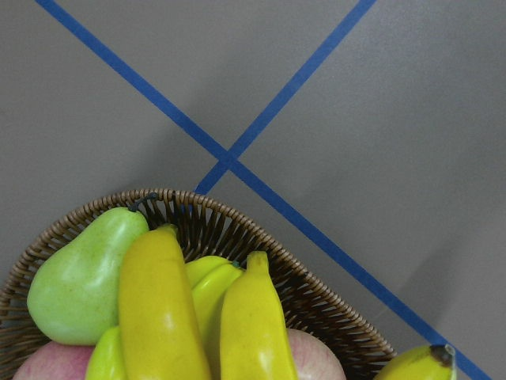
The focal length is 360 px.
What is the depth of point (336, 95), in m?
0.28
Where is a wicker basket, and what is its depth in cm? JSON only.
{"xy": [213, 229], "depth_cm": 26.1}
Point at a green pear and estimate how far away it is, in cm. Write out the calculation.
Pixel: (73, 294)
Edge pixels: (61, 343), (104, 212)
Size in the image = sqrt((104 - 61)^2 + (343 - 212)^2) = 138 px
Physical size: about 8.0 cm
Distance from the camera = focal length * physical size / size in the image = 360 * 8.0 / 138 = 20.9 cm
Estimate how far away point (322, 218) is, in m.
0.28
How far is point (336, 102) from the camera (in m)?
0.28
